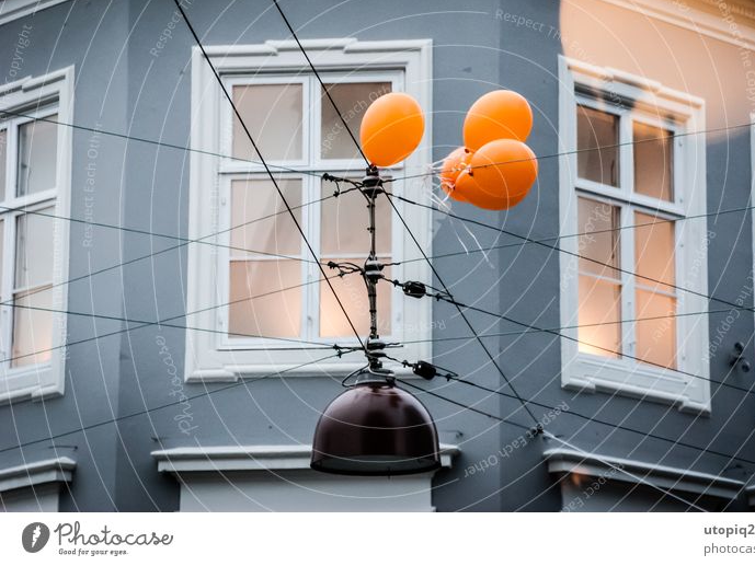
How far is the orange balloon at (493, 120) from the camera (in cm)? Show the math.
Edges: (463, 121), (533, 121)
Real span ≈ 21.0 cm
Apparent span = 533 - 463 = 70 px
Focal length ≈ 3070 px
Depth = focal length · real span / apparent span = 3070 · 21.0 / 70 = 921.0 cm
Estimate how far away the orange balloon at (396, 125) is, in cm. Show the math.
Edges: (391, 92), (391, 166)
Real span ≈ 22.3 cm
Apparent span = 166 - 92 = 74 px
Depth = focal length · real span / apparent span = 3070 · 22.3 / 74 = 925.1 cm
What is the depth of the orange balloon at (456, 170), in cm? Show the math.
Edges: (461, 146), (454, 200)
Real span ≈ 16.9 cm
Apparent span = √((461 - 454)² + (200 - 146)²) = 54 px
Depth = focal length · real span / apparent span = 3070 · 16.9 / 54 = 960.8 cm
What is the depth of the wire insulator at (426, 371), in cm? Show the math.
Edges: (412, 364), (436, 376)
Real span ≈ 8.6 cm
Apparent span = √((436 - 412)² + (376 - 364)²) = 27 px
Depth = focal length · real span / apparent span = 3070 · 8.6 / 27 = 977.9 cm
